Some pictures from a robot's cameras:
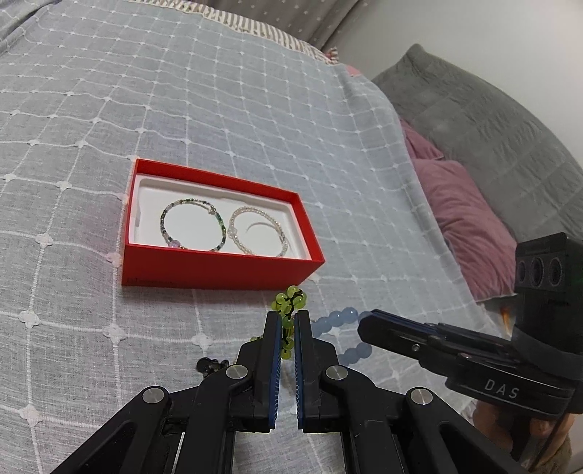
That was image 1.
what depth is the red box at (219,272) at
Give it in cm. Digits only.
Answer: 21.4
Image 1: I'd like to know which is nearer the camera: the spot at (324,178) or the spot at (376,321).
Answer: spot at (376,321)
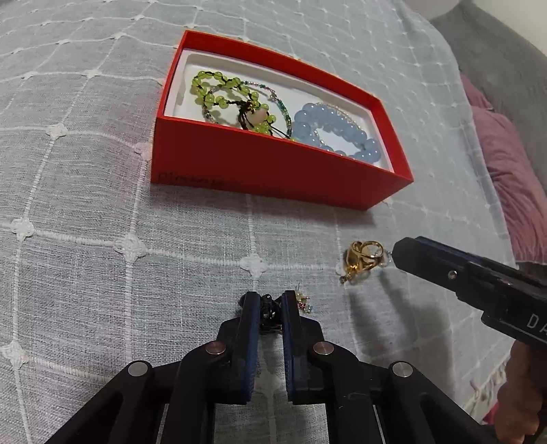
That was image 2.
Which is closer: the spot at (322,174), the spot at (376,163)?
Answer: spot at (322,174)
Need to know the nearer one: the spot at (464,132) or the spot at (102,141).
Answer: spot at (102,141)
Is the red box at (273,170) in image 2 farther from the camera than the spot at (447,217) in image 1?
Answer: no
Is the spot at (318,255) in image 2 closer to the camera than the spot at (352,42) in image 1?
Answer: yes
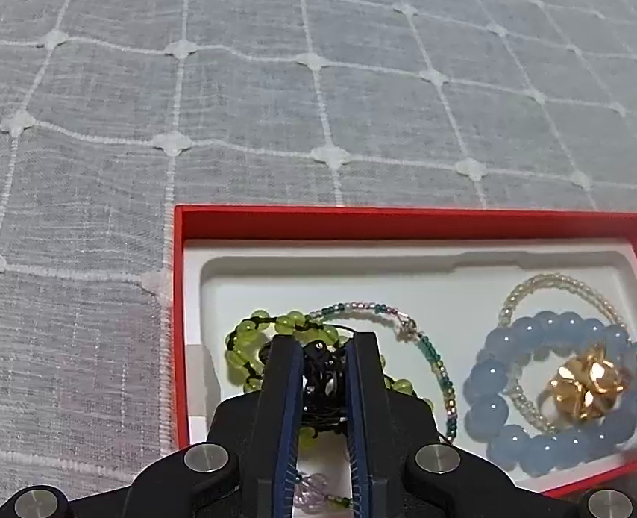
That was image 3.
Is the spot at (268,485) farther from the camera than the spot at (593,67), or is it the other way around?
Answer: spot at (593,67)
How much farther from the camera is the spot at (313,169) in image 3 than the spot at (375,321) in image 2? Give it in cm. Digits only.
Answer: 7.0
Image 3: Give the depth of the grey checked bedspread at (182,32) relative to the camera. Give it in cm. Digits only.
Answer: 27.4
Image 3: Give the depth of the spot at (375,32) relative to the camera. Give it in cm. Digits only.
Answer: 31.2
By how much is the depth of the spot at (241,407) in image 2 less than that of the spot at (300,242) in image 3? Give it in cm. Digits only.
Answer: 5.9
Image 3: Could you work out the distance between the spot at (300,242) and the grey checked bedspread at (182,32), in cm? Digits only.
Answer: 17.3
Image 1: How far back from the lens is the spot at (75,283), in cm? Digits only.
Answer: 15.7
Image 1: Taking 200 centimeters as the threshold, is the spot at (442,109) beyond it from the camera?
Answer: no
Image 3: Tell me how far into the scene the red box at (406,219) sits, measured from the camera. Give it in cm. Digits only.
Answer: 16.8
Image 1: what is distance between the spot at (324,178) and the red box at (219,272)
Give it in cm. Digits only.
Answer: 35.6
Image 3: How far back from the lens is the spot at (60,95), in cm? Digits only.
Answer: 23.3
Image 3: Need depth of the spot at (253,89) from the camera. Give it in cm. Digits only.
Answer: 26.1
